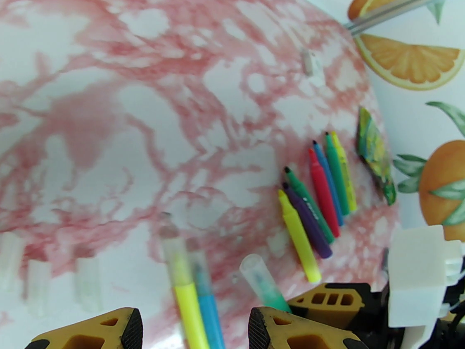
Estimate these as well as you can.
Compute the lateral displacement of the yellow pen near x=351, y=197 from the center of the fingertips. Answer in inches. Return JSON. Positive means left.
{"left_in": -9.4}

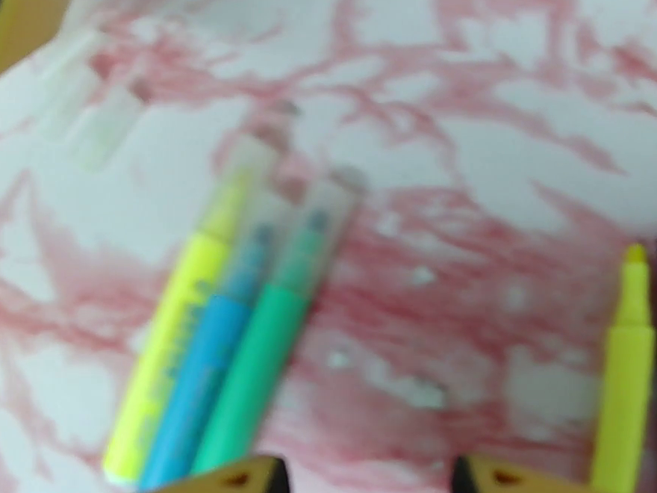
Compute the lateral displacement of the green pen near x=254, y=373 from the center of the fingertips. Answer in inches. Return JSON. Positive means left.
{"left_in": 1.5}

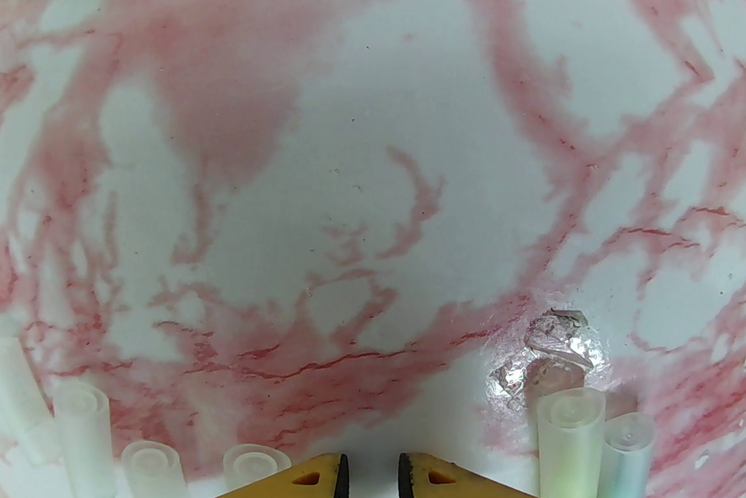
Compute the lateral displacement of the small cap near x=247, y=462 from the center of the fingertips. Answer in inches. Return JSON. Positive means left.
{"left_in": 0.9}

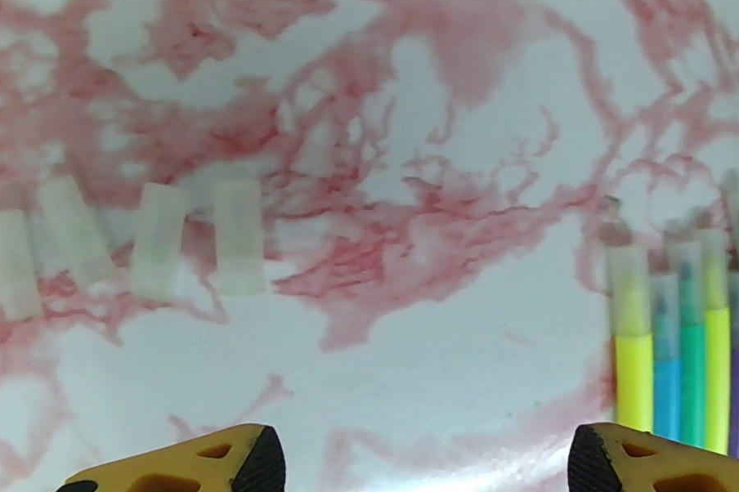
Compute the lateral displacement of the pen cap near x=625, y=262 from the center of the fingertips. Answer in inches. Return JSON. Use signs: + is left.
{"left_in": -3.5}

